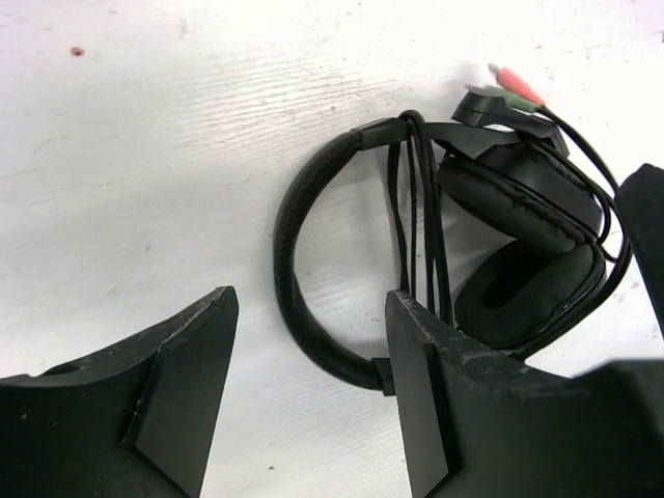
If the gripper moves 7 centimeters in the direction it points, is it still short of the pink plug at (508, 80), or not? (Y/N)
Y

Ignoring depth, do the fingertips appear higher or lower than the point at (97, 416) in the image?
higher

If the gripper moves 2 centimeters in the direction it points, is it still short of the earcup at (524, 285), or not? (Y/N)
Y

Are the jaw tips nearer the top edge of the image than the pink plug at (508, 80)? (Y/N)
N

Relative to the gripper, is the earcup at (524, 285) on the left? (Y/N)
N

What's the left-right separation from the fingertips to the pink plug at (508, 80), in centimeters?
right: 12.3 centimeters

